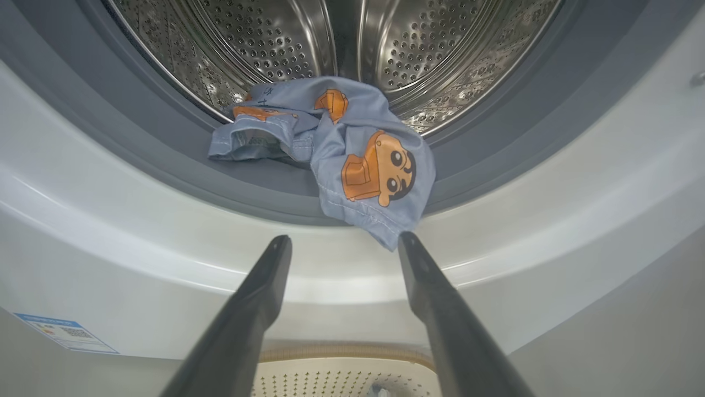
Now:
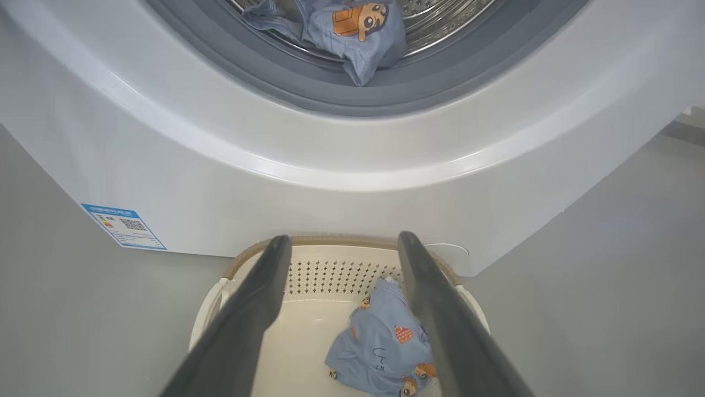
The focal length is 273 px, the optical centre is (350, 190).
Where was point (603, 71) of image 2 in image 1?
[567, 245]
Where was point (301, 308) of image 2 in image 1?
out of view
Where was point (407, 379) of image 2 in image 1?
out of view
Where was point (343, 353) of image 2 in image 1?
out of view
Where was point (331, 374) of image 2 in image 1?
out of view
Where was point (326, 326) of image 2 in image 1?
out of view
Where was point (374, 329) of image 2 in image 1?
out of view
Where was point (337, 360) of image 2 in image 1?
out of view
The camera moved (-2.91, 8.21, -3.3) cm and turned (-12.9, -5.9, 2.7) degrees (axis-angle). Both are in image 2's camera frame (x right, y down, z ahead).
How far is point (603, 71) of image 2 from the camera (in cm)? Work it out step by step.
Match in image 1: (567, 245)
Lens distortion: too large to triangulate
Estimated depth ≈ 19.9 cm
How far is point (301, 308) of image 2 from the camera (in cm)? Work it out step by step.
Match in image 1: out of view, so can't triangulate
Estimated depth ≈ 42.2 cm
